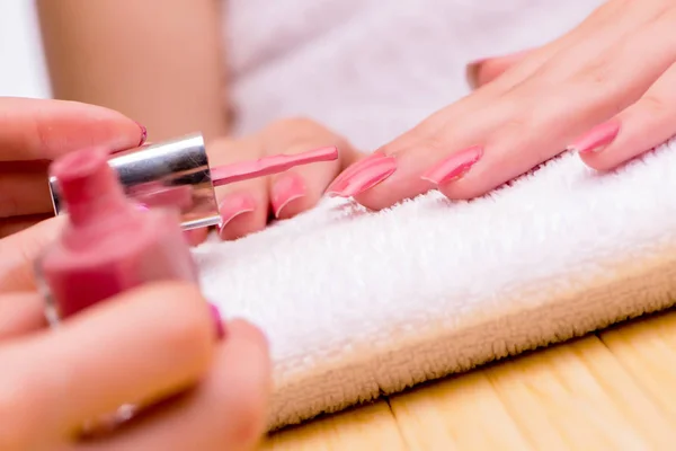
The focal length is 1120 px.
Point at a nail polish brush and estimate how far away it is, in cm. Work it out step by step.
Pixel: (187, 177)
Edges: (50, 188), (336, 157)
Apparent span = √((336 − 50)² + (188 − 157)²) = 288 px
True span ≈ 6.0 cm
Distance from the camera = focal length × true span / apparent span = 1120 × 6.0 / 288 = 23.3 cm
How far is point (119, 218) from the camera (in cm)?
16.5
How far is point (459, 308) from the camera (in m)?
0.215
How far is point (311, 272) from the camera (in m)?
0.222
